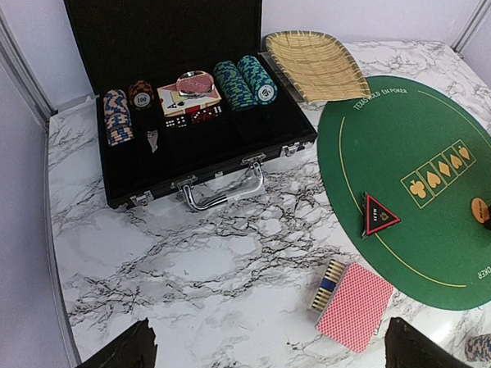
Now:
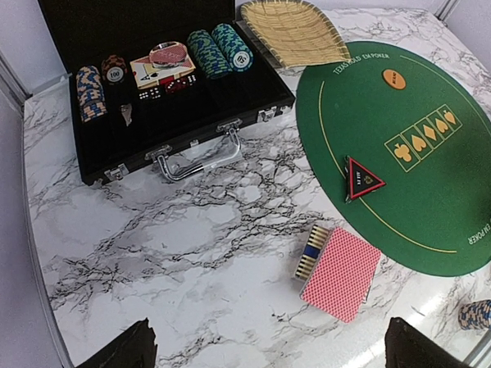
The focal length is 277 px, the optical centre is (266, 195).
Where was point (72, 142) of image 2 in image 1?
[97, 163]
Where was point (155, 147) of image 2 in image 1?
[181, 177]
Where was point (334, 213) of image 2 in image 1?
[350, 248]
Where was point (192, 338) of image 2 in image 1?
[208, 362]
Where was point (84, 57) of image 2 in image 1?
[111, 80]
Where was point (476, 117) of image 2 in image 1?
[490, 152]
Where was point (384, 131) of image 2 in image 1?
[400, 167]
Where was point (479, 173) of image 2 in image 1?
out of view
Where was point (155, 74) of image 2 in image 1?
[181, 103]
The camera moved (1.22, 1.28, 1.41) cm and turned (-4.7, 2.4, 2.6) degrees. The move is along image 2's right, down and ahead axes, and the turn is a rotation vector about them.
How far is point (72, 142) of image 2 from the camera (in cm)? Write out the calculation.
In image 1: (97, 163)
Lens distortion: too large to triangulate
Depth by eye ≈ 32.9 cm
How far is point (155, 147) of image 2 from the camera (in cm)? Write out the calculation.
In image 1: (181, 177)
Lens distortion: too large to triangulate
Depth by eye ≈ 30.9 cm
